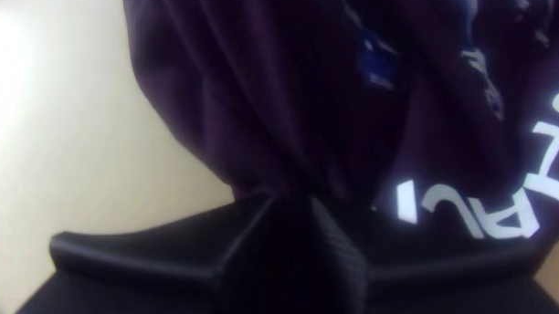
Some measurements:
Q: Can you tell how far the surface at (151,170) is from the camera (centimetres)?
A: 14.3 cm
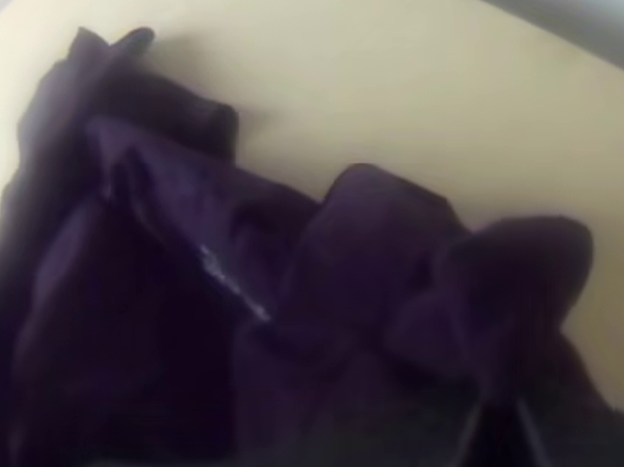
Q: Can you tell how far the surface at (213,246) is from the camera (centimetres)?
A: 30.9 cm
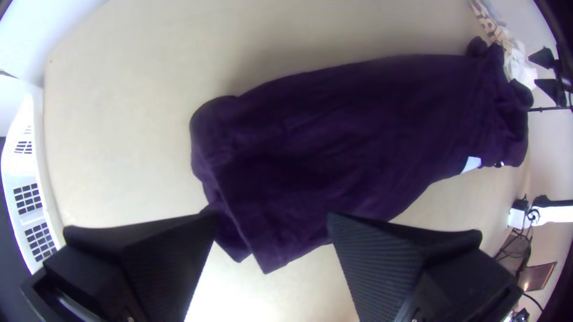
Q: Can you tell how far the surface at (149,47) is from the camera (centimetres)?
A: 17.9 cm
